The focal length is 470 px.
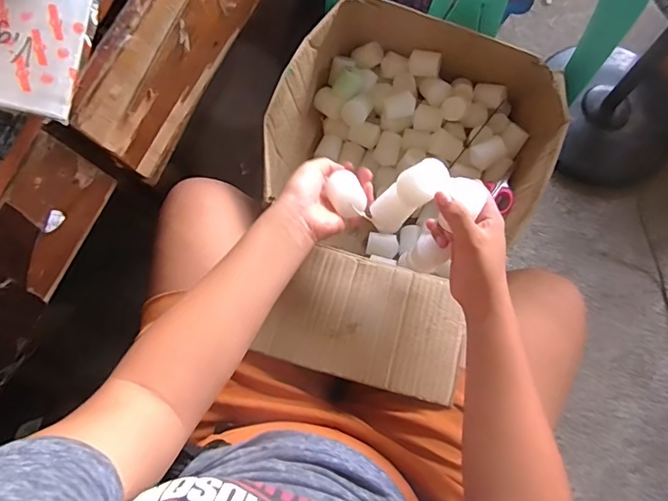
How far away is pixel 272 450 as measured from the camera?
414 millimetres

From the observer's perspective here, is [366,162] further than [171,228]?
Yes

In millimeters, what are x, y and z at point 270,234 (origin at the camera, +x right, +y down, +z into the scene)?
(-59, -14, 444)

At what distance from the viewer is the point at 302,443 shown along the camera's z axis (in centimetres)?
42.6

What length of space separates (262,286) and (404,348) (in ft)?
0.605

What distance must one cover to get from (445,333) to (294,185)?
23.5cm

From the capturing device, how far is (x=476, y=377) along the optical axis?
1.376ft

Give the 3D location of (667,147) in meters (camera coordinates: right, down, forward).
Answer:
(0.781, -0.241, 1.080)

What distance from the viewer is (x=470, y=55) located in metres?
0.673

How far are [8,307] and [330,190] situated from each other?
0.339m

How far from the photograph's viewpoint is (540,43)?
126.3cm

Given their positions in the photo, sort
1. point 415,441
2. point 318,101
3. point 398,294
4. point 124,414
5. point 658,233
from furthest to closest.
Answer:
point 658,233 > point 318,101 > point 398,294 > point 415,441 > point 124,414

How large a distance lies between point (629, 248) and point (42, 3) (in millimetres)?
1187

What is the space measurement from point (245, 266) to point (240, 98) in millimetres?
491

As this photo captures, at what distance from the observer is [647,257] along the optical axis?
1.088 m

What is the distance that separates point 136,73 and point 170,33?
56mm

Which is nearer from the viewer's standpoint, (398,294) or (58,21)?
(58,21)

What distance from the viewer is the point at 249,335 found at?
0.432 meters

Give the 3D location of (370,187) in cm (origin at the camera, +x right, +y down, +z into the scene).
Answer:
(3.9, -6.7, 50.2)

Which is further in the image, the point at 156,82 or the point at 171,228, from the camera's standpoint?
the point at 171,228

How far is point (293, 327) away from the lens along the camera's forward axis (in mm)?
528

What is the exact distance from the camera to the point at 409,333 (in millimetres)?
527

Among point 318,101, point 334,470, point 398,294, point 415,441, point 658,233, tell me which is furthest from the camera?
point 658,233
